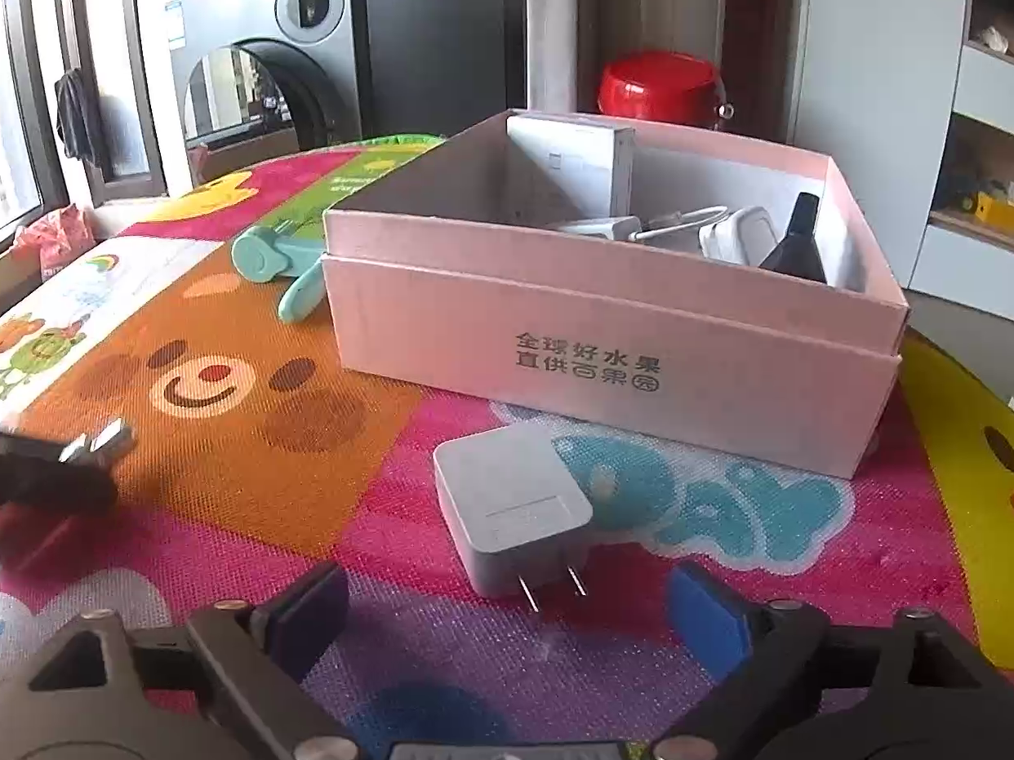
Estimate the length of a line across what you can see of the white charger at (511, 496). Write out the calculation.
Actual span ~ 4.7 cm
Edges: (487, 431), (544, 584)
Span in the image = sqrt((544 - 487)**2 + (584 - 431)**2) = 163 px
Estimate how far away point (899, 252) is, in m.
1.410
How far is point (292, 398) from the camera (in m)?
0.229
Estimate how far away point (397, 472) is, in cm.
19.8
